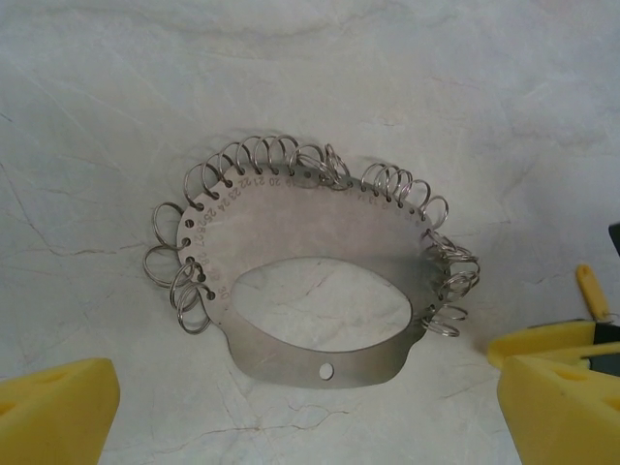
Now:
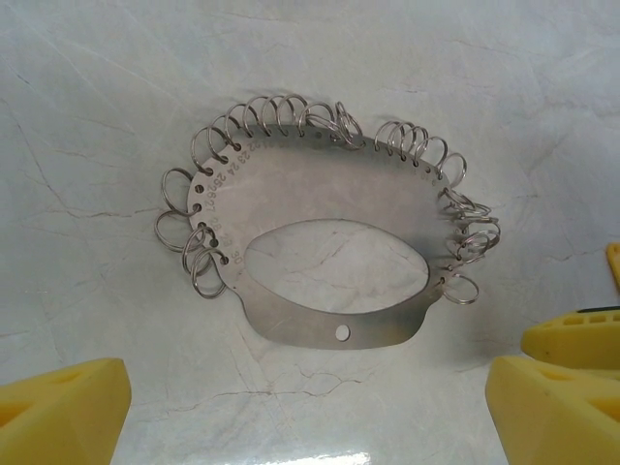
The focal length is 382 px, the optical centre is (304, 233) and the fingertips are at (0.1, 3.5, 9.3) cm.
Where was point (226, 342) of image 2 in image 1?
[213, 378]
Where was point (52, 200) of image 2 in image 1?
[35, 238]
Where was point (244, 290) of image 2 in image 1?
[230, 325]
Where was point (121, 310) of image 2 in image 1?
[105, 349]
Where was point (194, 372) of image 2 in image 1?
[180, 411]
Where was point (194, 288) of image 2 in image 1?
[179, 323]
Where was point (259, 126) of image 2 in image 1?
[250, 164]
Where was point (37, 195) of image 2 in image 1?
[18, 233]
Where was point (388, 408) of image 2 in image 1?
[376, 439]
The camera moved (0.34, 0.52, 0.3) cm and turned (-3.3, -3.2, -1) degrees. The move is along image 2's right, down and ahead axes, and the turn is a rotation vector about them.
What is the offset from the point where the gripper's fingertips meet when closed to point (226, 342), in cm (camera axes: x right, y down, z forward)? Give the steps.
Match in image 1: (213, 378)
Lens distortion: small
With the camera's turn undone = (213, 378) rotated by (3.3, 3.2, 1) degrees = (235, 350)
Parallax in x = 235 - 226 = 9 px, too small to triangulate
Depth by eye ≈ 17.9 cm
Right of the camera = (x - centre x) * depth / focal length = (226 - 304) * 17.9 / 382 = -3.7 cm
Down from the camera = (y - centre y) * depth / focal length = (342 - 233) * 17.9 / 382 = 5.1 cm
Offset = (right, down, depth) - fingertips = (-3.7, 5.1, 17.9) - (0.1, 3.5, 9.3) = (-3.8, 1.6, 8.6) cm
Between the fingers? no
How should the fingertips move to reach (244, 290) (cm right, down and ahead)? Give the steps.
Match in image 1: (230, 325)
Lens distortion: small
With the camera's turn undone = (230, 325) rotated by (3.3, 3.2, 1) degrees = (251, 300)
Parallax in y = 300 - 290 = 10 px
Pixels from centre = 300 - 233 = 67 px
Depth = (focal length * move down - pixels from centre * move ahead) / parallax = (382 * 0.52 - 67 * 0.3) / 10 = (198.64 - 20.1) / 10 = 178.54 / 10 = 17.9 cm
Right of the camera = (x - centre x) * depth / focal length = (244 - 304) * 17.9 / 382 = -2.8 cm
Down from the camera = (y - centre y) * depth / focal length = (290 - 233) * 17.9 / 382 = 2.7 cm
Offset = (right, down, depth) - fingertips = (-2.8, 2.7, 17.9) - (0.1, 3.5, 9.3) = (-2.9, -0.8, 8.6) cm
Between the fingers? no
